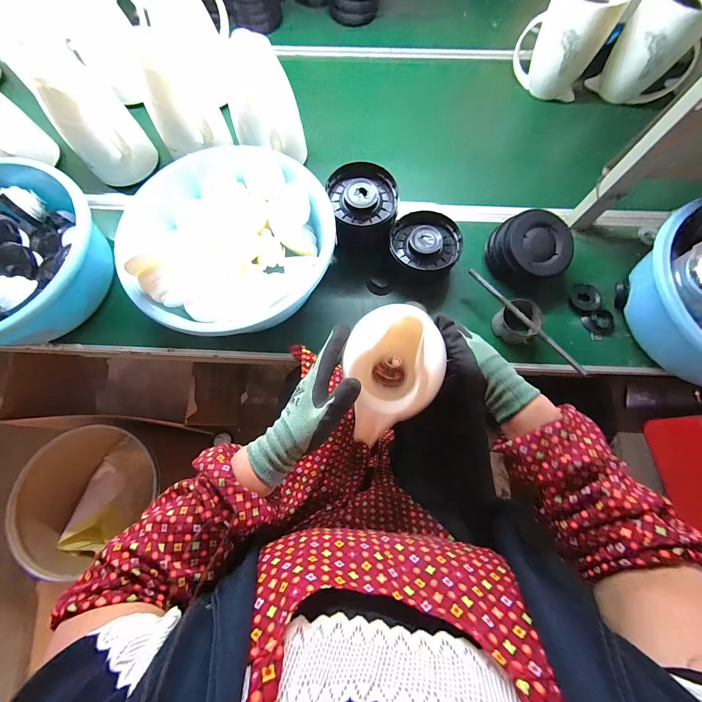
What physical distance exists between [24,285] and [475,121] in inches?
49.17

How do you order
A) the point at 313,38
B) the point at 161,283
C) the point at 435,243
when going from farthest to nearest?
1. the point at 313,38
2. the point at 435,243
3. the point at 161,283

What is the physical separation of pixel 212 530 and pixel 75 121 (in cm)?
77.3

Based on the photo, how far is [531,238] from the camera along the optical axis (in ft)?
1.909

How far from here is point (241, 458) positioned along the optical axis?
1.071 ft

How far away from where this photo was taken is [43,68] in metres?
0.677

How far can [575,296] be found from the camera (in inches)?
24.80

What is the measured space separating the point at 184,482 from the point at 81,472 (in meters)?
0.994

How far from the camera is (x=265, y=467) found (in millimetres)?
315

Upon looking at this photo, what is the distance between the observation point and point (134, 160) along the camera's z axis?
0.657 metres

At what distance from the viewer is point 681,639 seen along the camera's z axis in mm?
212

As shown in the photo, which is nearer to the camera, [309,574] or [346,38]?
[309,574]

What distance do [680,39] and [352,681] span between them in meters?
1.294

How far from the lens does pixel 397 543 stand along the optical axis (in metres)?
0.288

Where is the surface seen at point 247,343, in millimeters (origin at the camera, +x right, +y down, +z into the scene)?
(-213, -16, 608)

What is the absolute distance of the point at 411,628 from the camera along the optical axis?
224 mm

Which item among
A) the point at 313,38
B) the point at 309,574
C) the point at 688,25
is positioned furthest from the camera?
the point at 313,38

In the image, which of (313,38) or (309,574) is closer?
(309,574)

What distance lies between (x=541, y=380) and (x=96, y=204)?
1.120 m

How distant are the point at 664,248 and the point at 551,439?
471 mm

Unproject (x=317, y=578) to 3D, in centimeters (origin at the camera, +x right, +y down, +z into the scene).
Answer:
(-2.6, 17.8, 23.2)

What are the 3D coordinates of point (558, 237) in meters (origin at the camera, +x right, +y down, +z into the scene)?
(0.413, -0.227, 0.592)
